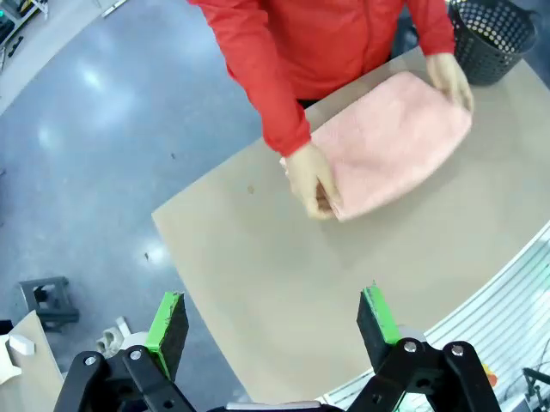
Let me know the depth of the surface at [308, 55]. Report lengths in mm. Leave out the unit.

620

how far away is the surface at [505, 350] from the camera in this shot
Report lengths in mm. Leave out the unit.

663

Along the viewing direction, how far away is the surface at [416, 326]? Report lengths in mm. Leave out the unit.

611

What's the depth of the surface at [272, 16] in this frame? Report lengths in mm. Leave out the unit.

529

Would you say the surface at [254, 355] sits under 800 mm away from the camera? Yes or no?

Yes

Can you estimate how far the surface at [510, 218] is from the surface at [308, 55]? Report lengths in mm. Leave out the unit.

616

